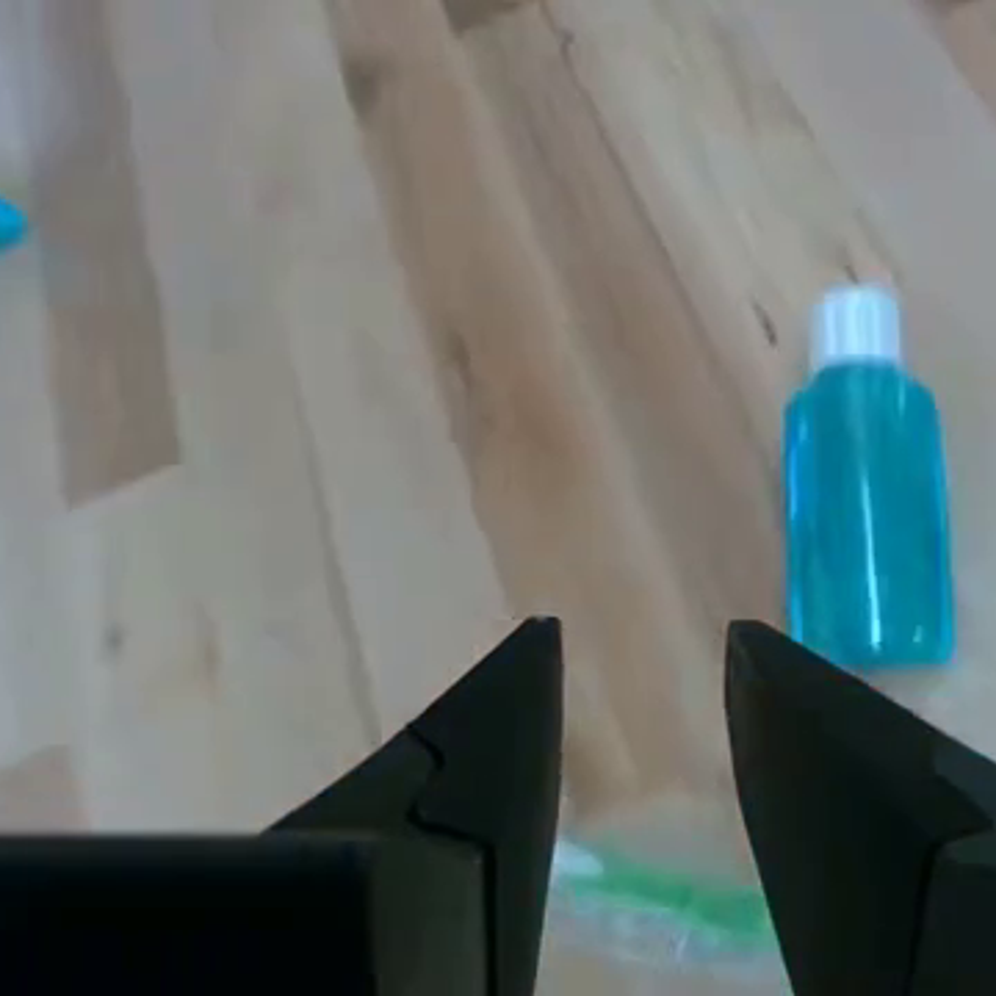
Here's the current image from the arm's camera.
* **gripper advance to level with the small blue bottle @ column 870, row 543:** 90 mm.
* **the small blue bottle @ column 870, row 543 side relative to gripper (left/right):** Right.
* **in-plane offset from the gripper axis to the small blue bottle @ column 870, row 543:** 59 mm to the right, 24 mm down.
